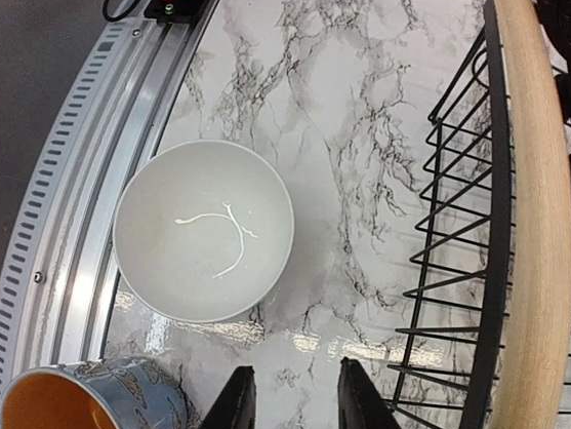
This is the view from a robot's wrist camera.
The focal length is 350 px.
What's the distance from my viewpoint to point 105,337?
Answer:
around 0.248 m
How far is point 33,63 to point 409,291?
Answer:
around 0.480 m
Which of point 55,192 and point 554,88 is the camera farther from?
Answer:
point 55,192
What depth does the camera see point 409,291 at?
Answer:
around 0.266 m
